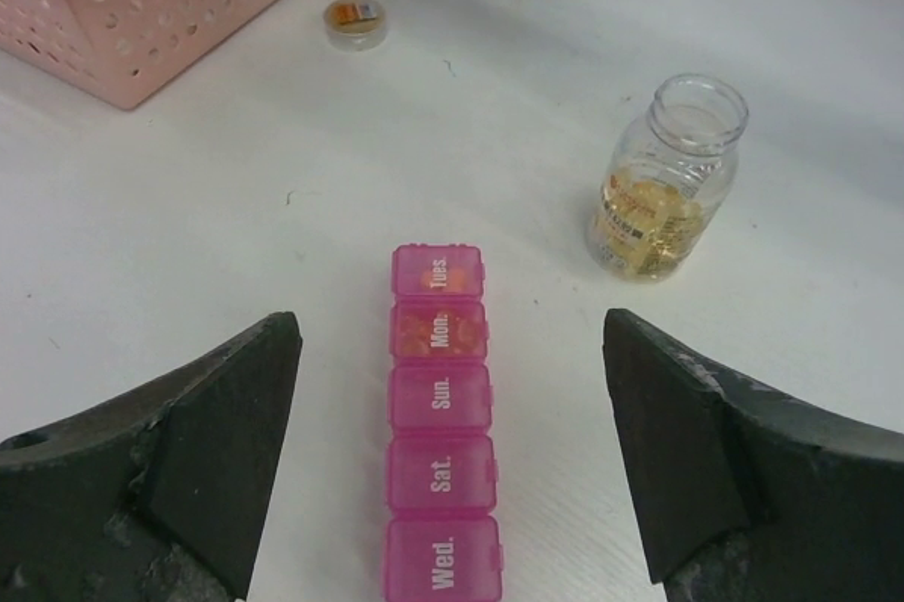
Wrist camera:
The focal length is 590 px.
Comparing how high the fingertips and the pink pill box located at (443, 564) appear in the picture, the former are higher.
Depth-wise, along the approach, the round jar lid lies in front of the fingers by 26.7cm.
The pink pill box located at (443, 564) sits 9.6cm from the gripper's fingertips.
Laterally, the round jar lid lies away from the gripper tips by 6.0cm to the left.
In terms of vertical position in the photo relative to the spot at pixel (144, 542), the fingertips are further up.
